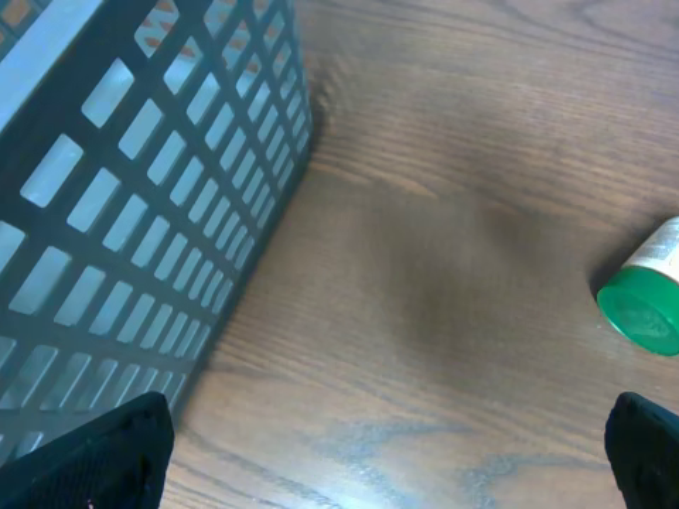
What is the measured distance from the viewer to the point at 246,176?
0.305 meters

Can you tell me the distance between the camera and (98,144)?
18.5 cm

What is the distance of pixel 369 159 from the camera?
16.73 inches

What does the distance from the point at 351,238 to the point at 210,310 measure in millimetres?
133

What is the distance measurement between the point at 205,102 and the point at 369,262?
0.644 feet

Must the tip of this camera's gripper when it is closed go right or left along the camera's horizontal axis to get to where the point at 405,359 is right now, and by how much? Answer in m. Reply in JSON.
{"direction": "right", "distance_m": 0.043}

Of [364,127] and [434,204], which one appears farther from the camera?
[364,127]

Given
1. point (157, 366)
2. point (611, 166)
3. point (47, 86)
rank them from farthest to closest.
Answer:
point (611, 166) > point (157, 366) > point (47, 86)

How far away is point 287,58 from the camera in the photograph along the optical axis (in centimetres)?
30.1

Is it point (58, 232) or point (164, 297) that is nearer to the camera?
point (58, 232)

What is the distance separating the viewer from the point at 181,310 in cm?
29.1

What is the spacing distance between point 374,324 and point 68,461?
307mm

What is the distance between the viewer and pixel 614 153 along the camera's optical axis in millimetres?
386

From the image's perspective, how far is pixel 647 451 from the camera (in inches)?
2.97

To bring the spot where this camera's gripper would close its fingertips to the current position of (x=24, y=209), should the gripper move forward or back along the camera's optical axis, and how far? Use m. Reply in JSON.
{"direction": "forward", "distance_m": 0.072}

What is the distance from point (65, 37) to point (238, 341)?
266 millimetres

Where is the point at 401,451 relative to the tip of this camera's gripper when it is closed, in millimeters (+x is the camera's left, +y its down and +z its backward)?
(-37, 111, -238)

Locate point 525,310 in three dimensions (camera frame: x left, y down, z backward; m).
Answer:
(-0.148, 0.045, -0.353)

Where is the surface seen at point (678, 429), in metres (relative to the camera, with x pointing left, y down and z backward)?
(-0.055, 0.029, -0.069)

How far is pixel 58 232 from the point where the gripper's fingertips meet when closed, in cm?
15.0

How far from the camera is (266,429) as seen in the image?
1.167 ft

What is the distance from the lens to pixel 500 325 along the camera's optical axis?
0.352 metres

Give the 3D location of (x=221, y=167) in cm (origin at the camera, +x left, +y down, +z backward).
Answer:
(6.7, -5.0, -27.1)

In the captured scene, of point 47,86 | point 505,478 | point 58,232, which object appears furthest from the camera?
point 505,478

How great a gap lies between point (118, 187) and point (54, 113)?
0.142 feet

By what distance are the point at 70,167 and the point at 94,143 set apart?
0.041 ft

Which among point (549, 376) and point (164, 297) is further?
point (549, 376)
